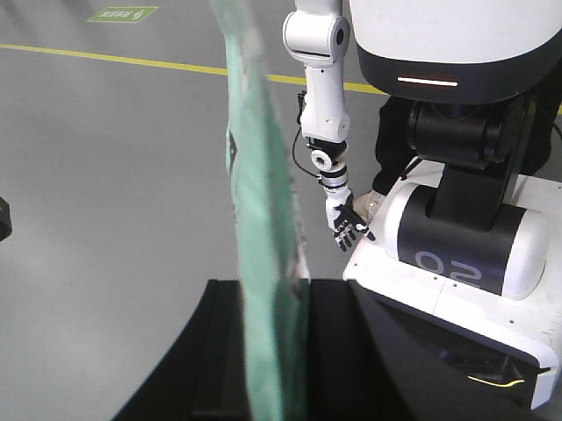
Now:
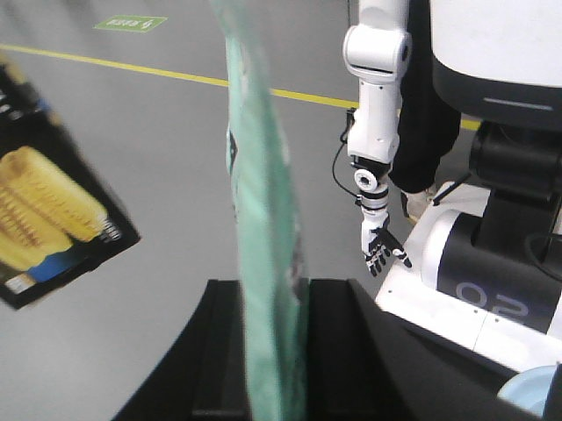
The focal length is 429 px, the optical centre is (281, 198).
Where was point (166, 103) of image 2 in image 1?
[158, 93]
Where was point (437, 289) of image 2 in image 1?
[399, 260]
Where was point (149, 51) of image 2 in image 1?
[141, 41]
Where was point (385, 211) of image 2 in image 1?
[346, 189]
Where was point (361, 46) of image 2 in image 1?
[298, 32]
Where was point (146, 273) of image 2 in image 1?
[141, 259]
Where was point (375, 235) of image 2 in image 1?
[339, 212]
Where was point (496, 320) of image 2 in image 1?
[454, 285]
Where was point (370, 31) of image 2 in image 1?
[305, 17]
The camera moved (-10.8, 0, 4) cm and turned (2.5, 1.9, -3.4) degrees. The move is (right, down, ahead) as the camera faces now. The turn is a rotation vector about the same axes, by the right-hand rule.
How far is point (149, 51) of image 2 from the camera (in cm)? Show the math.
In image 1: (141, 41)
Lens distortion: small
Without the rotation = (141, 41) rotated by (-2.5, -1.9, 3.4) degrees = (136, 52)
Parallax in x = 136 − 149 = -13 px
Pixels from centre = 136 − 281 = -145 px
Depth = (focal length × move right − pixels from centre × move ahead) ÷ parallax = (429 × (-10.8) − (-145) × 4) ÷ (-13) = (-4633.2 − (-580)) ÷ (-13) = -4053.2 ÷ (-13) = 311.8 cm
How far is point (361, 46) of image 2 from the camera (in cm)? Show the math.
In image 1: (298, 32)
Lens distortion: small
Without the rotation = (298, 32) rotated by (-2.5, -1.9, 3.4) degrees = (293, 54)
Parallax in x = 293 − 361 = -68 px
Pixels from centre = 293 − 281 = 12 px
Depth = (focal length × move right − pixels from centre × move ahead) ÷ parallax = (429 × (-10.8) − 12 × 4) ÷ (-68) = (-4633.2 − 48) ÷ (-68) = -4681.2 ÷ (-68) = 68.8 cm
